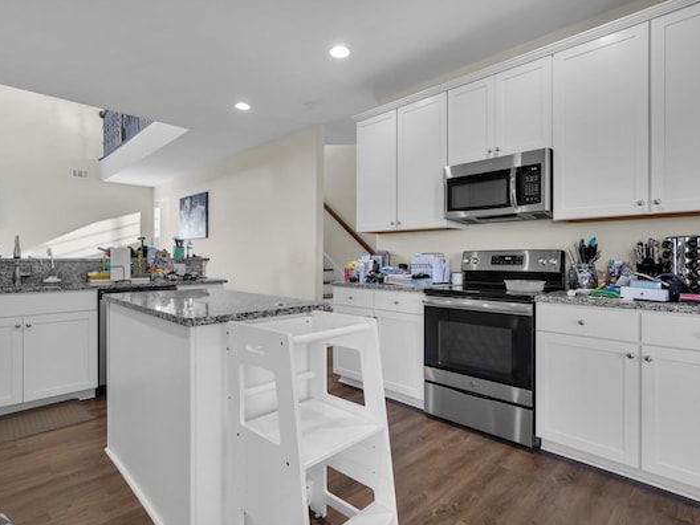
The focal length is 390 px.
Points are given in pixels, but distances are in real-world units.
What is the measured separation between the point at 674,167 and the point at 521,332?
3.74 ft

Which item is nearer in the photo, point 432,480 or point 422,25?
point 432,480

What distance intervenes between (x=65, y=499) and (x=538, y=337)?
250 centimetres

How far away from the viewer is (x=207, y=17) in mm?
2426

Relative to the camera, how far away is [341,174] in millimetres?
6556

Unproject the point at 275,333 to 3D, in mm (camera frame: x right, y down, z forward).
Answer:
(-218, 205, 1135)

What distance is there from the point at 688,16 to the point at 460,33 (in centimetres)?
121

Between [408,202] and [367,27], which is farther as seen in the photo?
[408,202]

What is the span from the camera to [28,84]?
11.1ft

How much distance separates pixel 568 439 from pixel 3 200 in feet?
26.3

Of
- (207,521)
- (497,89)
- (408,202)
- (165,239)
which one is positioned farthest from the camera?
(165,239)

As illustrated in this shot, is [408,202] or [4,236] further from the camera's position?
[4,236]

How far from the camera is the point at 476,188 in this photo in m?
2.78

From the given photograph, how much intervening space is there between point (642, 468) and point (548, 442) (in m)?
0.45

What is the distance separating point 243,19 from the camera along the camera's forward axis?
2437mm

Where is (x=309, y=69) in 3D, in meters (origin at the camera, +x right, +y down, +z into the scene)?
(-0.32, -1.55, 3.11)

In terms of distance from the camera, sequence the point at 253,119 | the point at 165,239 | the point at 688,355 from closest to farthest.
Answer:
the point at 688,355, the point at 253,119, the point at 165,239

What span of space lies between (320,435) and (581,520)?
1.27m

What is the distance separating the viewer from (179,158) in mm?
5873

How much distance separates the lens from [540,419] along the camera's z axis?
2194 millimetres

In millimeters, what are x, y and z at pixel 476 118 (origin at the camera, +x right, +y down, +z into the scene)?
(916, -1042, 2788)

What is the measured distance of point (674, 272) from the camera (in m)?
2.02

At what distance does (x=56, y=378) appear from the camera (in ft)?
9.65
